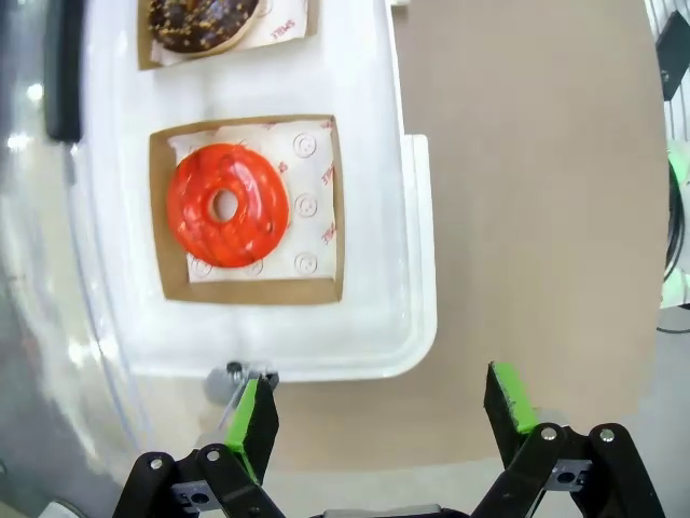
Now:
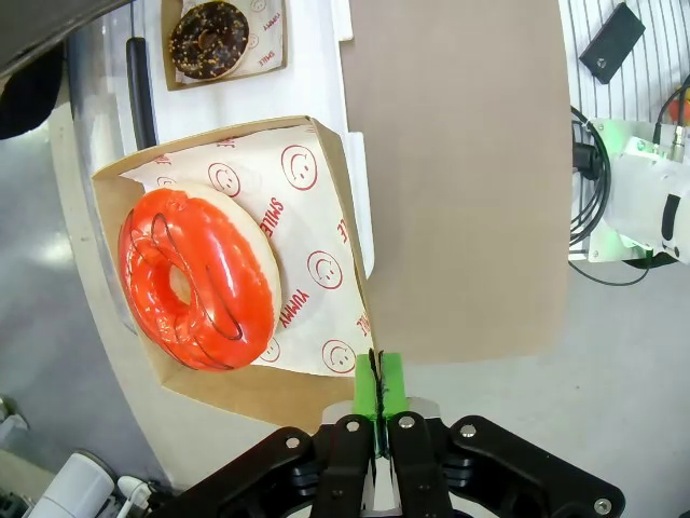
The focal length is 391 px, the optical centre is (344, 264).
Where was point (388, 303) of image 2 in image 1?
[444, 380]
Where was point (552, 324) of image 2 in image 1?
[633, 389]
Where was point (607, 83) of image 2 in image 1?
[669, 100]
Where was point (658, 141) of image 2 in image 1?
out of view
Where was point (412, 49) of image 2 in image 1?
[485, 28]
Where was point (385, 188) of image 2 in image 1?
[450, 219]
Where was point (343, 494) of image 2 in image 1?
on the gripper
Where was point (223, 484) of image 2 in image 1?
on the gripper
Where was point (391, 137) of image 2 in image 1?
[460, 146]
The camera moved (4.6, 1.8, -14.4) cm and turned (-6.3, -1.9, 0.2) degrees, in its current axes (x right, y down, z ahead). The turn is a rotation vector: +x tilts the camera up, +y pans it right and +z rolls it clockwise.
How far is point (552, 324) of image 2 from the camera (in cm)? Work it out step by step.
Same point in image 1: (633, 389)
Lens distortion: too large to triangulate
Estimated depth ≈ 47.8 cm
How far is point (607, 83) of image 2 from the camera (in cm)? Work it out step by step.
Same point in image 1: (669, 100)
Lens distortion: too large to triangulate
Estimated depth ≈ 46.2 cm
